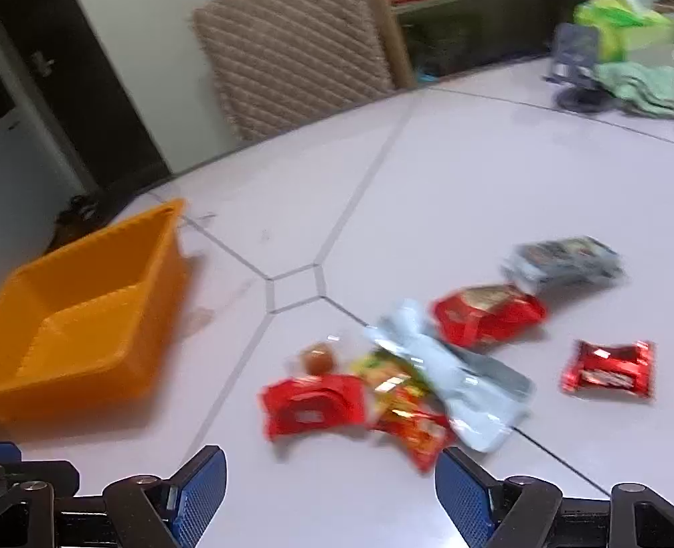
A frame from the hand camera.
**When you look at this photo, can you tell me which of the two, point (672, 362) or point (635, 11), is positioned farther away from the camera that took it?**
Point (635, 11), by depth.

**Camera distance of point (205, 122)? Measure in centimetres.**
Around 151.8 centimeters.

**So how far away from us is point (81, 186) in this picture? Measure in centimetres.**
Somewhere near 307.0 centimeters.

**If you measured straight from point (205, 122) to point (635, 11) with a ruler, what would you get? Measure in centimetres.**
About 129.5 centimeters.

**Tell which is farther away: point (545, 321) or point (239, 130).**
point (239, 130)

**How far are point (81, 186) and point (549, 216) from each other? Measure in centimetres.**
approx 333.6 centimeters

**In this picture, how far from the camera is point (549, 216)? Measure in centimetres.**
The depth is 39.6 centimeters.

